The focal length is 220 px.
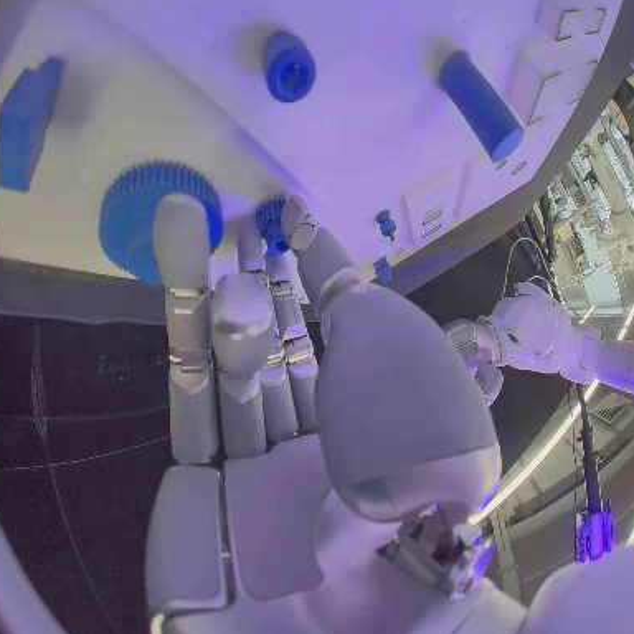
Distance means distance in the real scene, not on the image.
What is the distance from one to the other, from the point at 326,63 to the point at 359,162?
0.059m

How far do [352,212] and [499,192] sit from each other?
0.732ft

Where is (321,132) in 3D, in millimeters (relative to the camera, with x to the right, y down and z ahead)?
(1, -64, 85)

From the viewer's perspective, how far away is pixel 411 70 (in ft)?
0.204

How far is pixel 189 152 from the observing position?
72mm

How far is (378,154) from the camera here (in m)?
0.110

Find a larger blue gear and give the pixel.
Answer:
(137, 210)

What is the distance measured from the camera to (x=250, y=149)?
0.082m

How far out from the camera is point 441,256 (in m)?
0.403

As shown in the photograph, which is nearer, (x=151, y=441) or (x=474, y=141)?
(x=474, y=141)

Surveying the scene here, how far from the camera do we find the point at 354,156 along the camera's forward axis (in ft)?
0.346

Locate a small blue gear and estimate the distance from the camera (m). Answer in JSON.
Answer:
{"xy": [273, 217], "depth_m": 0.114}

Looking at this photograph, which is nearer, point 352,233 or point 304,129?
point 304,129

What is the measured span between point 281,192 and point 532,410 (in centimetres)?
157.6

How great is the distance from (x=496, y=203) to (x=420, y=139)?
0.841 ft

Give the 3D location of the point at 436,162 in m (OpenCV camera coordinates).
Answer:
(0.085, -0.089, 0.131)

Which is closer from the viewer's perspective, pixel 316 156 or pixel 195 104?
pixel 195 104

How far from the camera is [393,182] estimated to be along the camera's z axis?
0.140 m

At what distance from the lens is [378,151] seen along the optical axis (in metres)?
0.107
